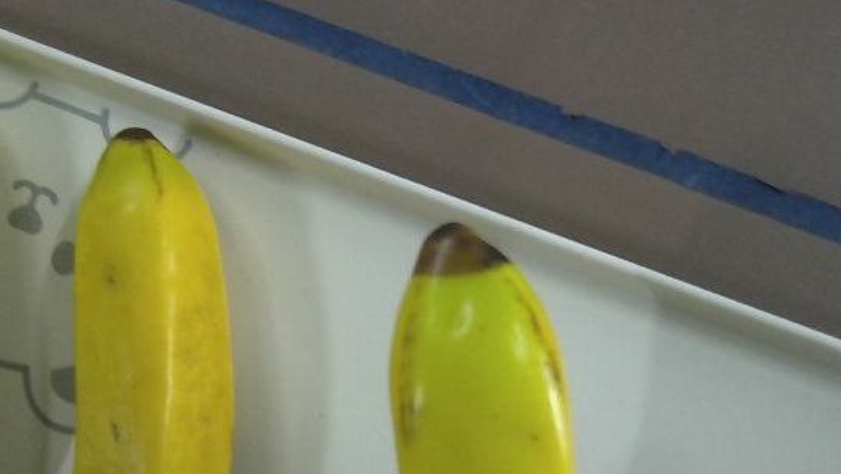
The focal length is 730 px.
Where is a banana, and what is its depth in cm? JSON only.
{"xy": [152, 346], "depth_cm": 18.5}
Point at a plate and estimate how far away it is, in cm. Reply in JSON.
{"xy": [760, 454], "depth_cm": 20.7}
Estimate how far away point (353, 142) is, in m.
0.23
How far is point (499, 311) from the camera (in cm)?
13.2
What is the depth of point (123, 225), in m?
0.19
